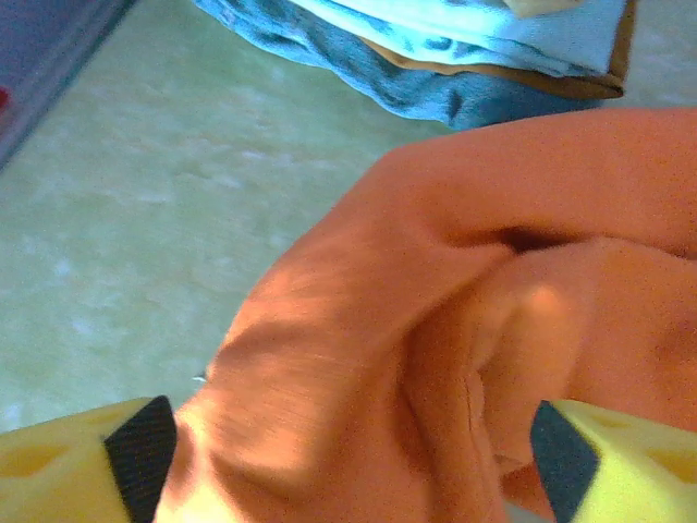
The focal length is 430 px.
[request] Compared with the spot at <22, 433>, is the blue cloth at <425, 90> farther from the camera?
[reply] yes
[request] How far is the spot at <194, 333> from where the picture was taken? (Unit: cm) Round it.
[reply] approx. 25 centimeters
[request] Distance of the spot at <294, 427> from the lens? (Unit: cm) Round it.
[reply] approx. 13 centimeters
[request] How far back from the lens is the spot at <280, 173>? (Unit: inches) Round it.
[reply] approx. 11 inches
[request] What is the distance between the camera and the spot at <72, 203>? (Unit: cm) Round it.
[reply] approx. 28 centimeters
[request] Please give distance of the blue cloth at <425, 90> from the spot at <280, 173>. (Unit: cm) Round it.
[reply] approx. 11 centimeters
